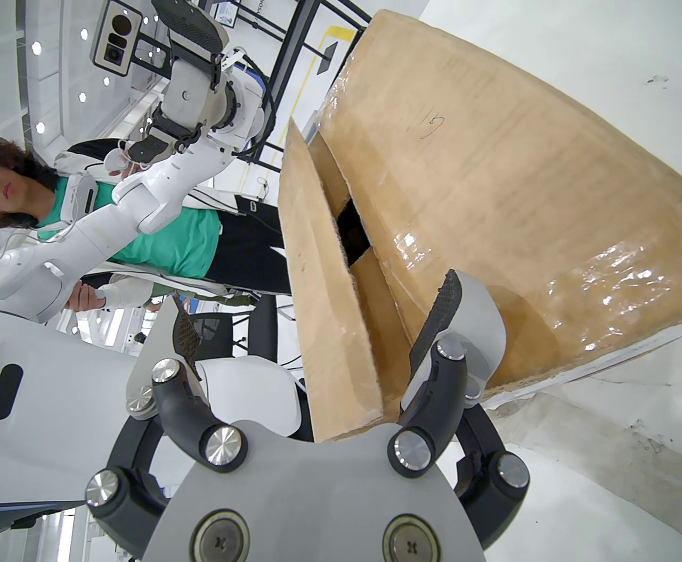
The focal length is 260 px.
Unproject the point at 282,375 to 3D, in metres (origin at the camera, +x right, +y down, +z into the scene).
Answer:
(-0.092, 0.209, 0.508)

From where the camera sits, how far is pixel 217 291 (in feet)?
3.02

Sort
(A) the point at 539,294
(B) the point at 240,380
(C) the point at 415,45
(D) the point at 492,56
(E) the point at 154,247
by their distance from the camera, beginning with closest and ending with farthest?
(A) the point at 539,294 → (D) the point at 492,56 → (C) the point at 415,45 → (B) the point at 240,380 → (E) the point at 154,247

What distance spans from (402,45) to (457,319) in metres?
0.22

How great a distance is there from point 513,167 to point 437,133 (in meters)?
0.06

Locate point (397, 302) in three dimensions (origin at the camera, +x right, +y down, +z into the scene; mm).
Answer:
(43, 20, 161)

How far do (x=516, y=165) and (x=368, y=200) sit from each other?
0.343 ft

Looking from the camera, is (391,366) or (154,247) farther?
(154,247)

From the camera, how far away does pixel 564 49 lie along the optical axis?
0.722ft

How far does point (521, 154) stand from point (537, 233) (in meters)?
0.04

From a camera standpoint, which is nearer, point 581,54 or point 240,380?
point 581,54

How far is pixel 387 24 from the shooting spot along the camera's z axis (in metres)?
0.21

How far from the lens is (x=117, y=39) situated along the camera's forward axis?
0.747 ft

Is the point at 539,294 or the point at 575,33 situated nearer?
the point at 539,294

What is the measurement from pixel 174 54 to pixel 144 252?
27.52 inches

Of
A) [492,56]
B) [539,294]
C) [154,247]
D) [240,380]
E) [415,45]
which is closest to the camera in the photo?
[539,294]

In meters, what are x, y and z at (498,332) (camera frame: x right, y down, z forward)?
(0.054, 0.020, 0.078)

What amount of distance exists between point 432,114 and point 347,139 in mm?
101

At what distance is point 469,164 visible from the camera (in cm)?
12.7

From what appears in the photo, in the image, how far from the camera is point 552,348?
0.09 m

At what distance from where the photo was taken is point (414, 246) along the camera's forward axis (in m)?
0.15

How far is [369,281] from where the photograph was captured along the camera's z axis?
191mm

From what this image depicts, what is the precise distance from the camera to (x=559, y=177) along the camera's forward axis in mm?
92
